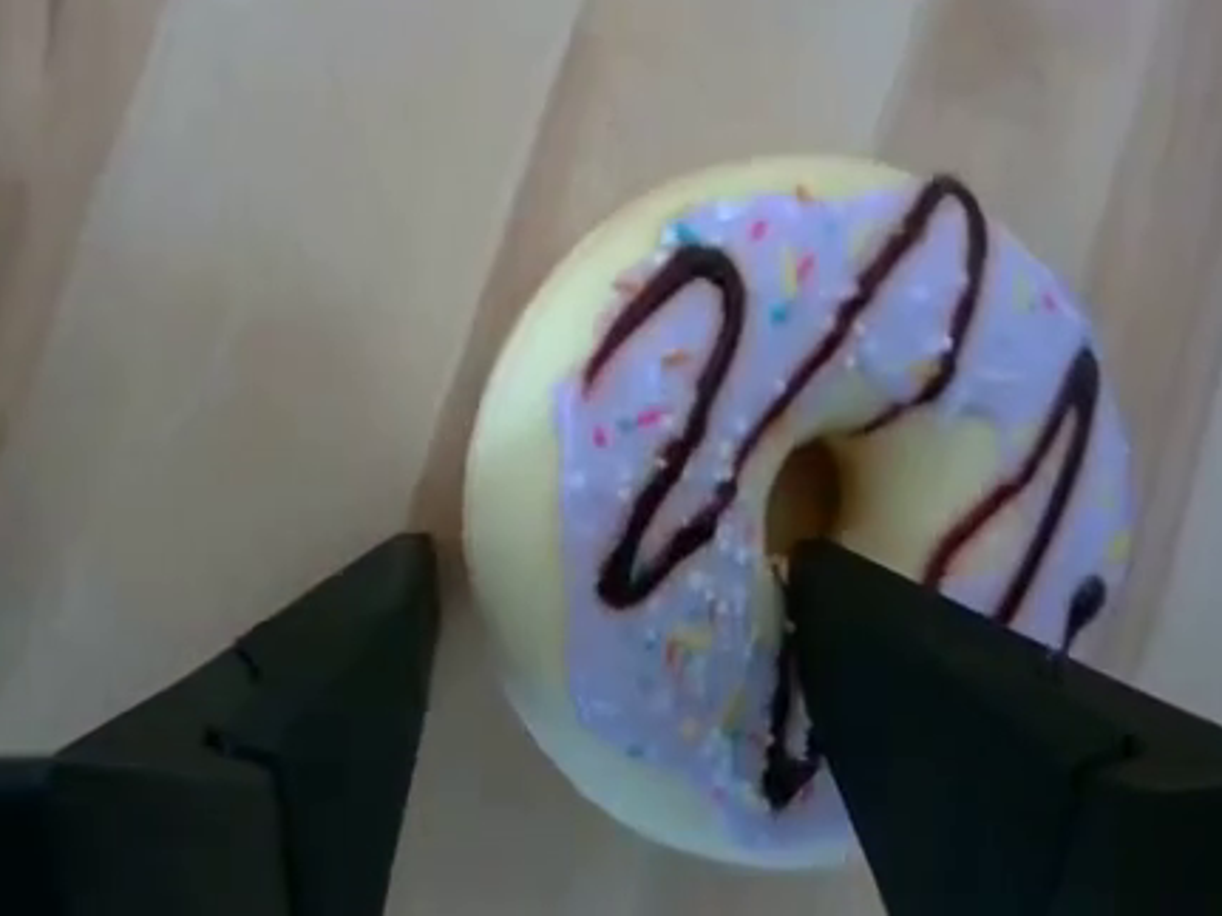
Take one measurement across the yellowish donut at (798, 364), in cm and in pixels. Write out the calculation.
True span ≈ 7.6 cm
Edge pixels: (525, 723), (1029, 257)
Span in the image = sqrt((1029 - 525)^2 + (723 - 257)^2) = 686 px
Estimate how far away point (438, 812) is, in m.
0.109
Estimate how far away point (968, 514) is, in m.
0.101
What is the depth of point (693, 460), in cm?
9.0
